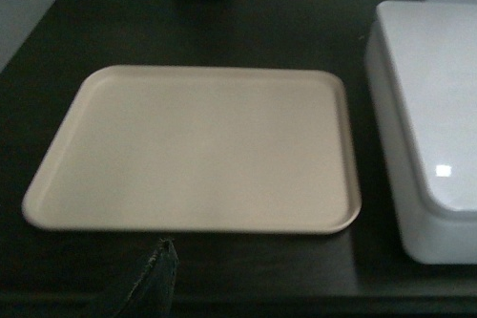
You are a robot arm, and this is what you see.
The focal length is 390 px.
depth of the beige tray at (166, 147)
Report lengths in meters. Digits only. 0.406
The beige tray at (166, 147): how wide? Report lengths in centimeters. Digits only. 30.6
